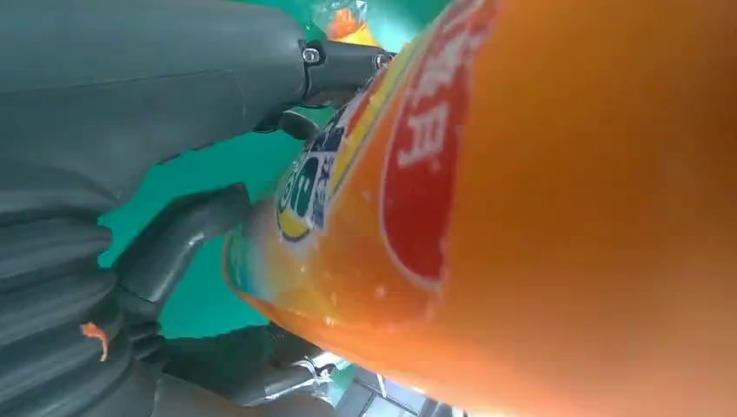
Q1. Is the spot at pixel (x=253, y=160) nearer than 70cm to the camera or not? Reply YES or NO.
A1. YES

Q2. Tell me the distance from the viewpoint to the spot at pixel (x=208, y=254).
A2. 38.6cm

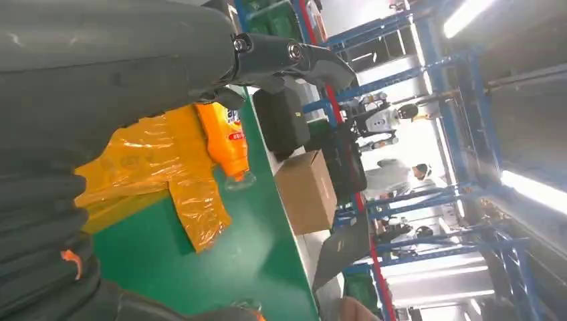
Q3. Is the spot at pixel (x=244, y=296) nearer than 30cm to the camera or not? Reply YES or NO.
A3. NO

Q4. Tell me the distance from the viewpoint to the spot at pixel (x=302, y=223).
A4. 85.7cm

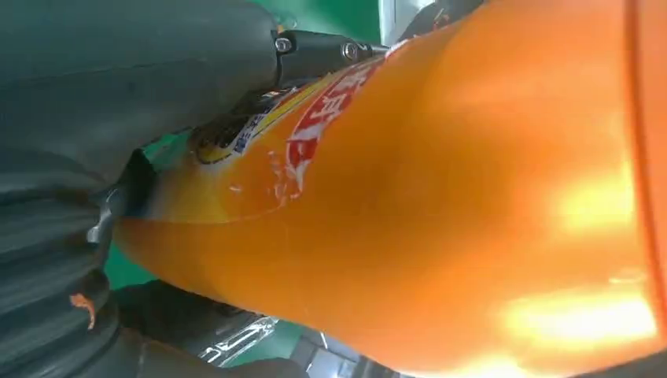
Q5. Is the spot at pixel (x=365, y=28) nearer than 100cm to the camera or not? Reply YES or NO.
A5. YES

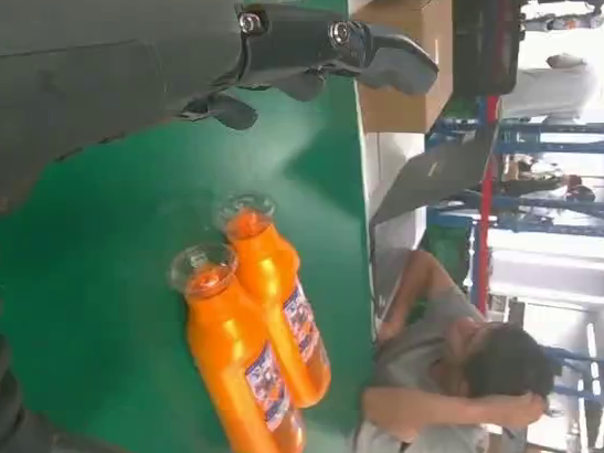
Q6. Is the spot at pixel (x=406, y=404) nearer than 200cm to the camera or not? Reply YES or NO.
A6. YES

